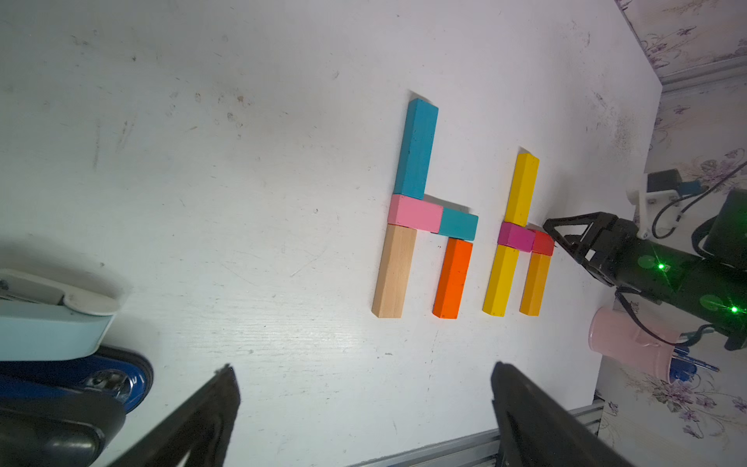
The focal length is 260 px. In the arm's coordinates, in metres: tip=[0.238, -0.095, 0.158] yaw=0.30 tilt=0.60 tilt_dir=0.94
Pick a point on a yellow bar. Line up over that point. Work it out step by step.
Yellow bar: pixel (507, 255)
Going straight down, the gripper lands at: (285, 273)
Gap right in the image ≈ 0.291 m
Gap up in the image ≈ -0.014 m, after correcting for the viewing angle (in raw pixels, the point is above the landing spot)
Image right, in the arm's axes = (cos(yaw), sin(yaw)) = (cos(0.30), sin(0.30)) = (0.955, 0.296)
Image up, in the arm's axes = (-sin(yaw), cos(yaw)) = (-0.296, 0.955)
Move = gap right × image right + gap up × image up = 0.291 × (0.955, 0.296) + (-0.014) × (-0.296, 0.955) = (0.282, 0.073) m
New position = tip + move = (0.238, -0.095) + (0.282, 0.073) = (0.520, -0.022) m
Length of the move = √(0.282² + 0.073²) = 0.291 m
Lined up before the move (within 0.02 m)? 0.291 ≥ 0.02, so no
